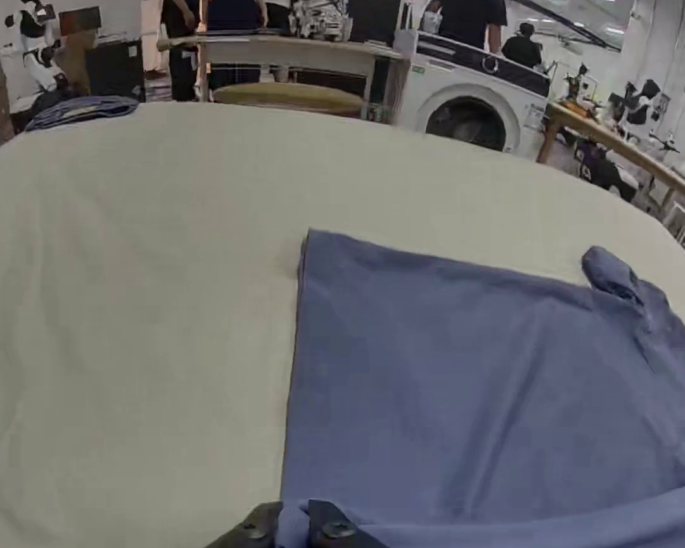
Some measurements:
Point <360, 97> lies at roughly 166.2 centimeters from the camera.
The camera's distance to point <1, 298> comes out to 24.8 centimeters.
Seen from the camera, point <141, 294> lies at a depth of 29.2 centimeters.
The estimated depth of point <111, 210> from the camera is 38.9 centimeters.
Point <215, 407> sits 22.7 centimeters from the camera.
